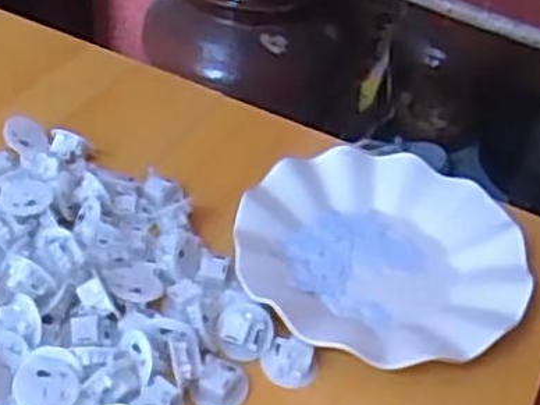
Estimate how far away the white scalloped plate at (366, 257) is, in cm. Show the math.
Edge pixels: (234, 263), (530, 263)
Physical size: about 19.1 cm
Size in pixels = 530 - 234 = 296 px
Focal length: about 860 px
Distance = focal length * physical size / size in pixels = 860 * 19.1 / 296 = 55.5 cm
